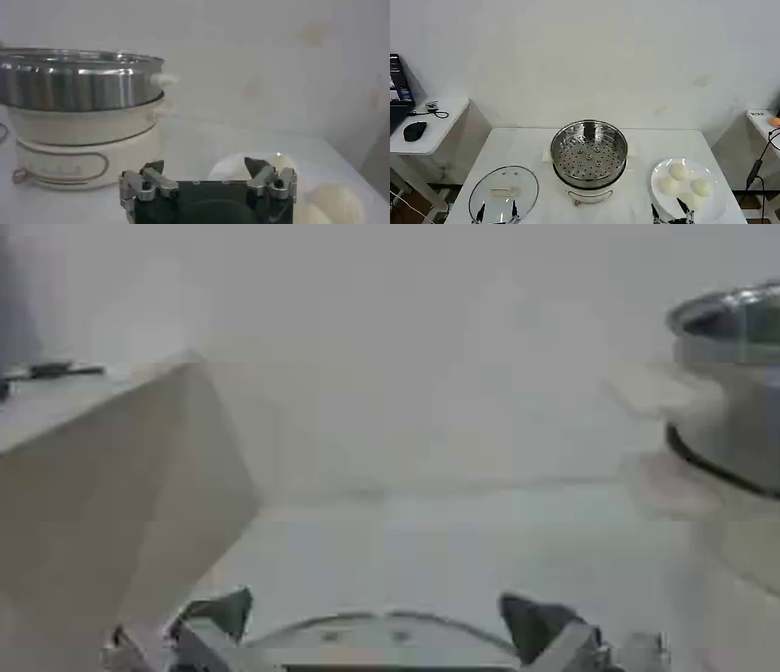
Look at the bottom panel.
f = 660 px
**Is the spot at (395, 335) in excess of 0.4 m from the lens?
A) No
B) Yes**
B)

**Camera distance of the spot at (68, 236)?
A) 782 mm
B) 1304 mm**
A)

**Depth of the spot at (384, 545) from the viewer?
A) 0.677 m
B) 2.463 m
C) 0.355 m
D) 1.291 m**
A)

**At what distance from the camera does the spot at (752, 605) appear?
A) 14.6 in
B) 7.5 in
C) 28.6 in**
A)

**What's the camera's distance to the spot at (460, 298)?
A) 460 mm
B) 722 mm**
B)

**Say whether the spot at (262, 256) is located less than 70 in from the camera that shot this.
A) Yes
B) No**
A)

